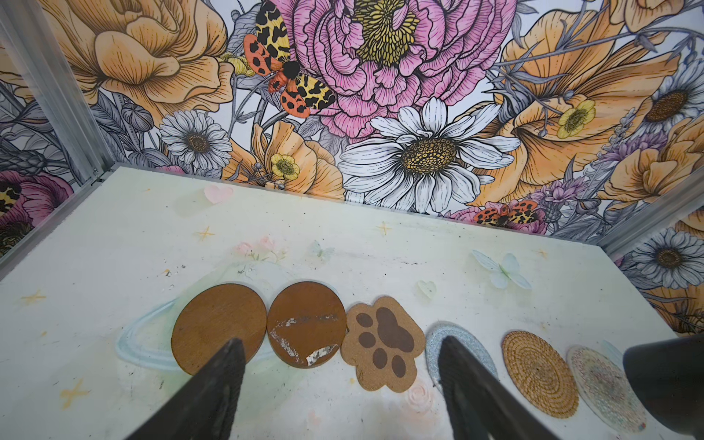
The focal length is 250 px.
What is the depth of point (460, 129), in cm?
45.2
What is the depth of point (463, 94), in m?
0.41
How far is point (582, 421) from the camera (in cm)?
33.9
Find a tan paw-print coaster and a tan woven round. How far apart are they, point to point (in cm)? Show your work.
Tan paw-print coaster: at (385, 340), depth ~ 35.1 cm
Tan woven round: at (539, 370), depth ~ 36.9 cm
Difference across the image ~ 23.9 cm
Depth difference = 36.9 - 35.1 = 1.8 cm
Distance = sqrt(difference across the image**2 + depth difference**2) = sqrt(23.9**2 + 1.8**2) = 24.0 cm
